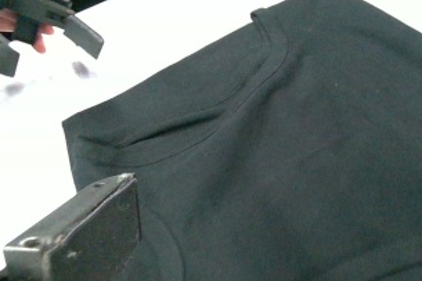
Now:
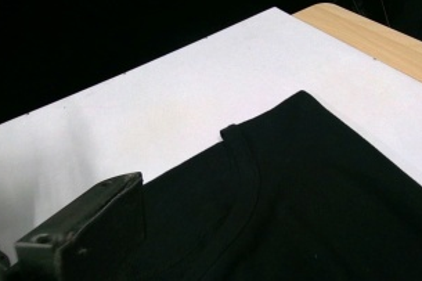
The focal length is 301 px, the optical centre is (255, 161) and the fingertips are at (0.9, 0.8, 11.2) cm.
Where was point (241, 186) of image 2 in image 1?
[272, 49]
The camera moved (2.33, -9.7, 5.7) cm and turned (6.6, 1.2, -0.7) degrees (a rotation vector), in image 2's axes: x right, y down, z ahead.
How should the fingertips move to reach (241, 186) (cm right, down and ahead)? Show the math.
Same point in image 1: (272, 49)
Lens distortion: small
Without the rotation = (272, 49) rotated by (-6.6, -1.2, 0.7) degrees = (266, 87)
Parallax in y = 87 - 186 = -99 px
Pixels from centre = 87 - 161 = -74 px
Depth = (focal length · move down - pixels from centre · move ahead) / parallax = (301 · (-9.7) - (-74) · 5.7) / (-99) = (-2919.7 - (-421.8)) / (-99) = -2497.9 / (-99) = 25.2 cm
Right of the camera = (x - centre x) · depth / focal length = (241 - 255) · 25.2 / 301 = -1.2 cm
Down from the camera = (y - centre y) · depth / focal length = (186 - 161) · 25.2 / 301 = 2.1 cm
Offset = (right, down, depth) - fingertips = (-1.2, 2.1, 25.2) - (0.9, 0.8, 11.2) = (-2.1, 1.3, 14.0) cm
Would the fingertips close on that exact spot? no
